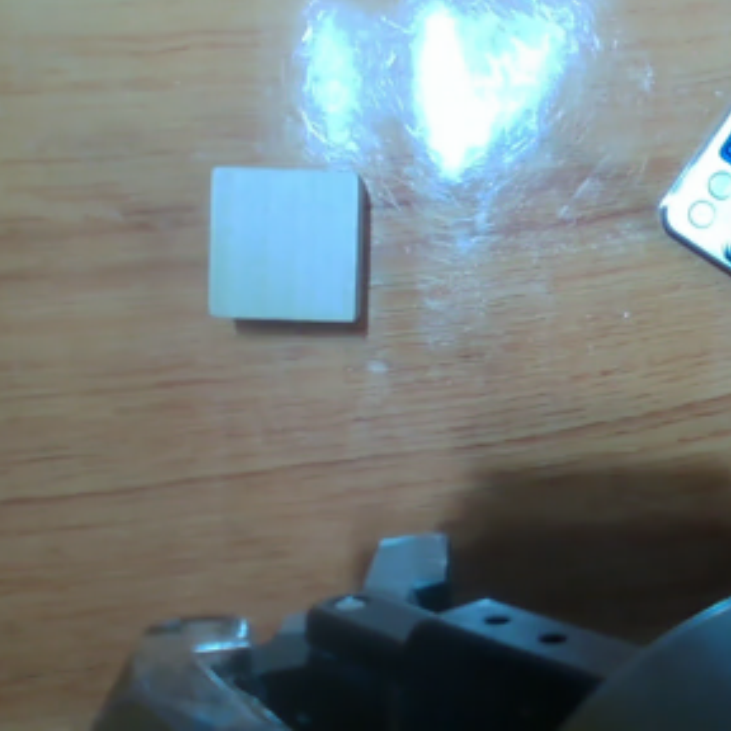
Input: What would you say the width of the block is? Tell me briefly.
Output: roughly 5.0 cm
